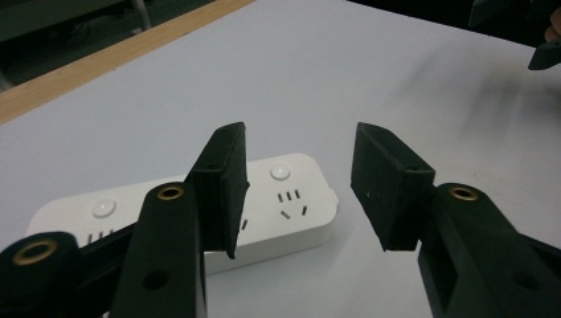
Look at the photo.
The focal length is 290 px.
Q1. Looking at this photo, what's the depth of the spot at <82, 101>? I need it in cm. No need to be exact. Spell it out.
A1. thirty-three centimetres

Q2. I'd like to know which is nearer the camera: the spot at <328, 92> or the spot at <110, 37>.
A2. the spot at <328, 92>

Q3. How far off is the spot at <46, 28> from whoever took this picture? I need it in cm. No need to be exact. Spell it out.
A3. one hundred thirty-one centimetres

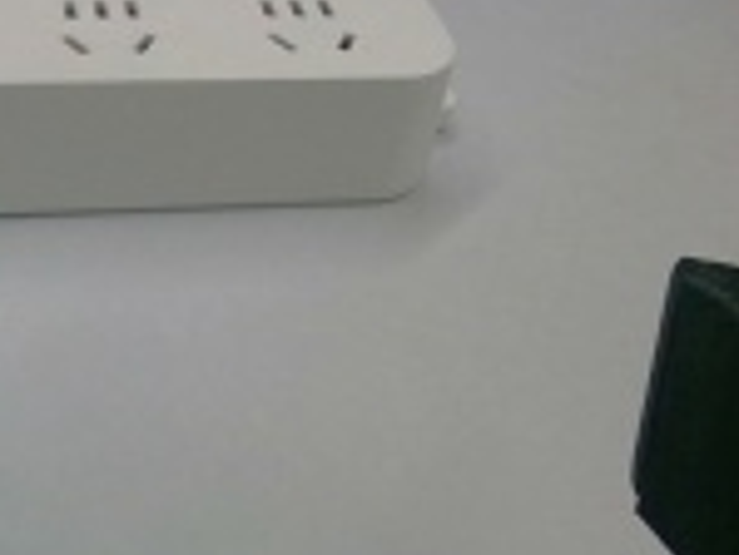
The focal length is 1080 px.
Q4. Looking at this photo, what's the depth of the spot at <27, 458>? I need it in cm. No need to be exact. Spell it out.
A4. seventeen centimetres

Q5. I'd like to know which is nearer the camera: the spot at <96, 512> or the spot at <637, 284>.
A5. the spot at <96, 512>

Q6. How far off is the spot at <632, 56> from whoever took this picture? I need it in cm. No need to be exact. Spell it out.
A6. thirty-two centimetres

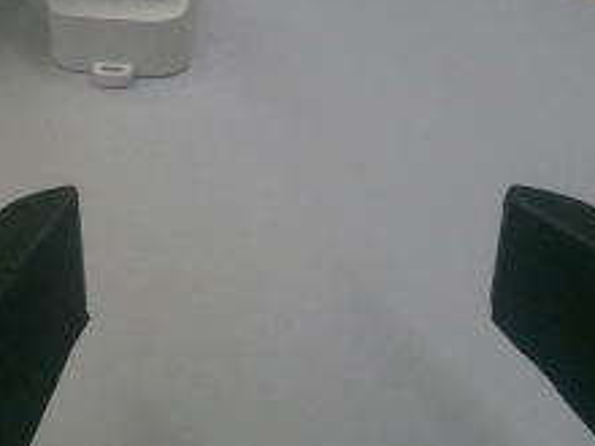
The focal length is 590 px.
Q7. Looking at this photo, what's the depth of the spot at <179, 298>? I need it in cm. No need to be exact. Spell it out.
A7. nineteen centimetres

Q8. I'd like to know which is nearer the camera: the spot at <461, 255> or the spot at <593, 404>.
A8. the spot at <593, 404>

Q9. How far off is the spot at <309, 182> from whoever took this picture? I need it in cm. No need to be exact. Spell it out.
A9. twenty-four centimetres

